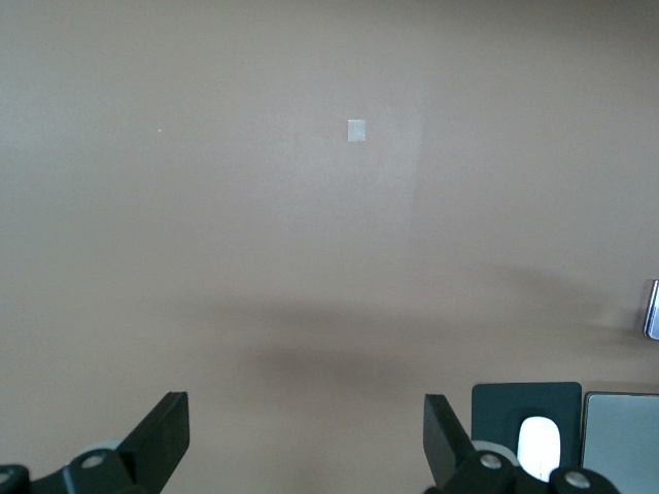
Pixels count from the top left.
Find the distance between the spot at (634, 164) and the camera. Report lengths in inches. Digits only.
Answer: 21.8
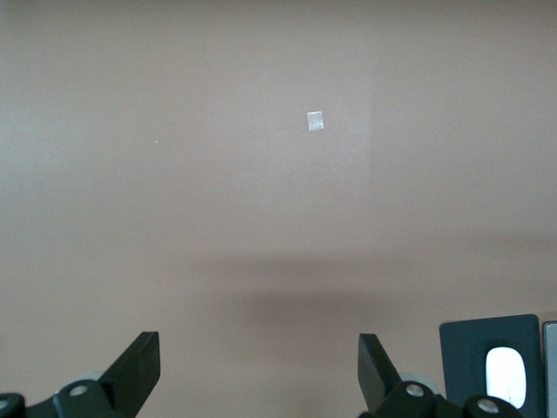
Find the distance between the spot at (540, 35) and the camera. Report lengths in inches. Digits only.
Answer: 20.5
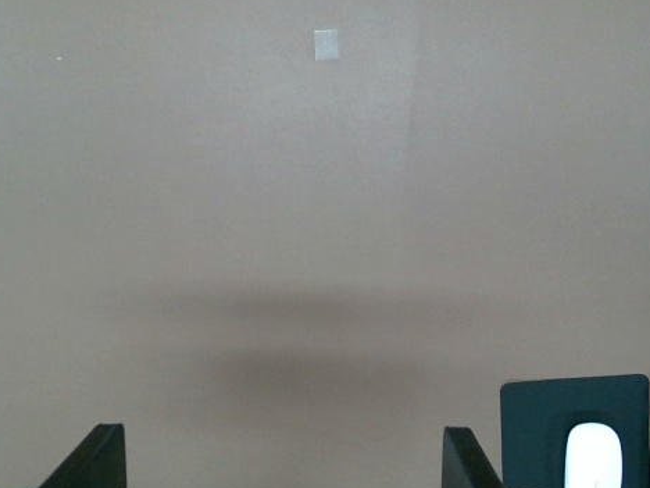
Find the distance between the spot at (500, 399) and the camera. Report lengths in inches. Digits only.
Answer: 23.4
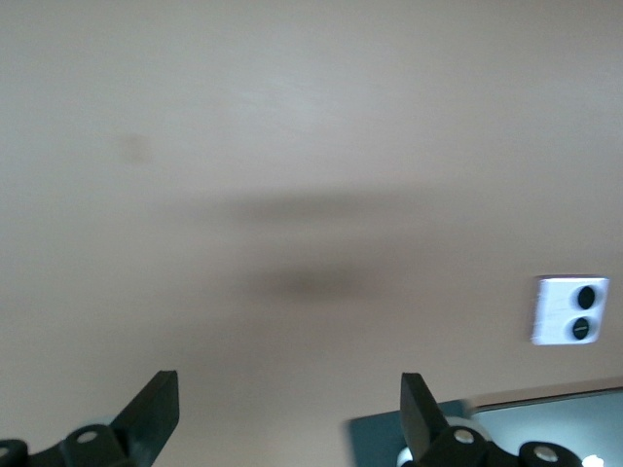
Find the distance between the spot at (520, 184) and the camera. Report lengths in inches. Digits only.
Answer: 16.6
